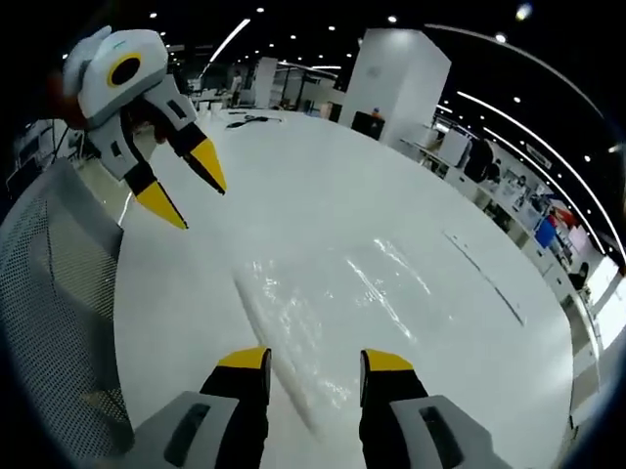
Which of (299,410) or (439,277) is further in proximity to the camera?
(439,277)

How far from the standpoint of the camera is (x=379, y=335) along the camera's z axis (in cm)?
19.5

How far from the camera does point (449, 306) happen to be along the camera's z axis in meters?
0.246

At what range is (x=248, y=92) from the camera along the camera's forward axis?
3877mm

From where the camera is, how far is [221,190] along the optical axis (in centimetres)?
15.9

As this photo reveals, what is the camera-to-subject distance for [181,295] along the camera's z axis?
6.85 inches

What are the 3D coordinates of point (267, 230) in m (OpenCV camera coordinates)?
(-0.064, -0.029, 0.275)

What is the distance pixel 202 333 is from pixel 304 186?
32.4 centimetres

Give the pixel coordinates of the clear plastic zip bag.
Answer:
[323, 322]

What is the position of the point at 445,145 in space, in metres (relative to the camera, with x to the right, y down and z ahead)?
(1.534, -1.242, 1.810)

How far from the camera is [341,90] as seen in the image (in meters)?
2.698

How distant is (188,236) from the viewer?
231 millimetres

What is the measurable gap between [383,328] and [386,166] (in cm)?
65.3

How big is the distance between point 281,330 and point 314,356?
38mm

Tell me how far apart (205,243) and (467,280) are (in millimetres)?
426

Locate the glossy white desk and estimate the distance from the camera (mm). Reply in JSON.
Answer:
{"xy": [323, 186], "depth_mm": 413}

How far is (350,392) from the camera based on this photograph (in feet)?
0.481

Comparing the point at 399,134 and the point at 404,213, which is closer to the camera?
the point at 404,213
